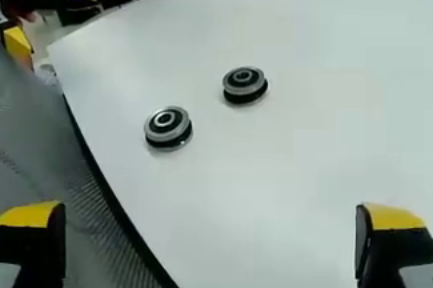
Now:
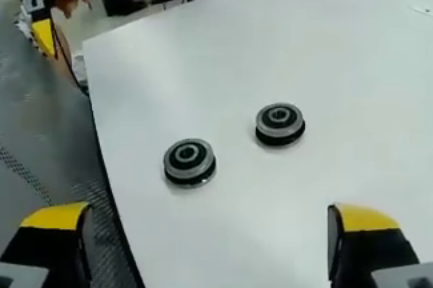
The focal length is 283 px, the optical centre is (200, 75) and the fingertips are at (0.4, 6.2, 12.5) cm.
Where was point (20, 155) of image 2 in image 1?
[6, 148]
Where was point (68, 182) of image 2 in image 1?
[54, 168]
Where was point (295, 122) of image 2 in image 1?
[257, 80]
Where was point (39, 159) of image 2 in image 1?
[24, 149]
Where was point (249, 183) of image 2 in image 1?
[224, 140]
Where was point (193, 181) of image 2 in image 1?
[172, 143]
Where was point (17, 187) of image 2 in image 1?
[9, 173]
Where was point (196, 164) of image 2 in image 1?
[173, 127]
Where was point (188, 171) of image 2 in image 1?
[167, 134]
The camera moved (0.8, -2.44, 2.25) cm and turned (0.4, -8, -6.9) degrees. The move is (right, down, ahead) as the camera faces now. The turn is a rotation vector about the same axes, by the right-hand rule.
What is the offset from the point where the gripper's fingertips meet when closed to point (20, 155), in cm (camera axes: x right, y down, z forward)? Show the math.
Same point in image 1: (6, 148)
Lens distortion: too large to triangulate
Depth by eye ≈ 18.9 cm
Right of the camera ≈ -14.6 cm
Down from the camera ≈ 6.5 cm
From the fingertips = (right, down, depth) - fingertips = (-14.6, 6.5, 18.9) - (0.4, 6.2, 12.5) = (-15.0, 0.3, 6.4) cm
If I closed now, would that point be between the fingertips? no
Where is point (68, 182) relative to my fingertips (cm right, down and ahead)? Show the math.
Same point in image 1: (54, 168)
Lens distortion: too large to triangulate
Depth by eye ≈ 23.0 cm
Right of the camera ≈ -12.3 cm
Down from the camera ≈ 9.9 cm
From the fingertips = (right, down, depth) - fingertips = (-12.3, 9.9, 23.0) - (0.4, 6.2, 12.5) = (-12.7, 3.7, 10.5) cm
If I closed now, would that point be between the fingertips? no
